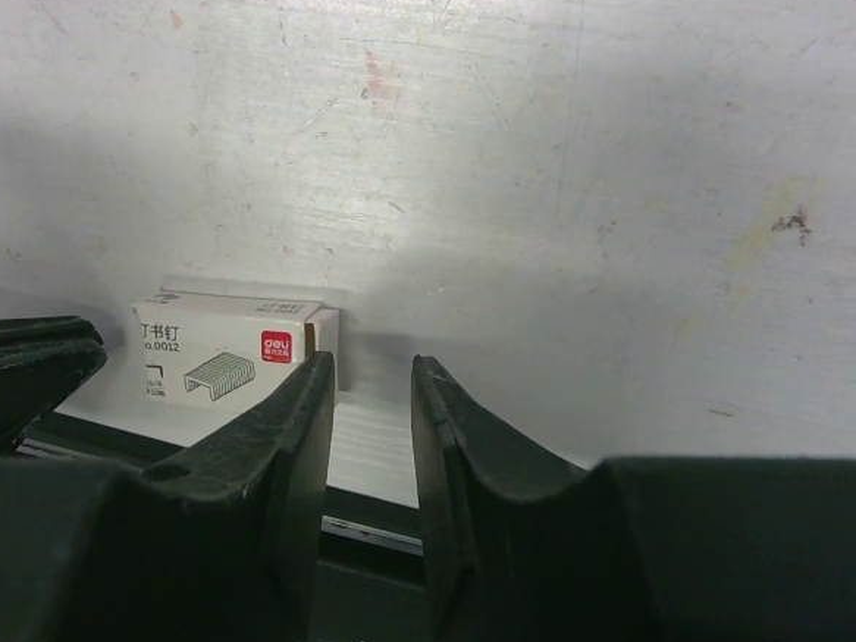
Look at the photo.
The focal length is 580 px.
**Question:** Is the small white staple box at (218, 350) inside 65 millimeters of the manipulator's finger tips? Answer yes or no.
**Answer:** Yes.

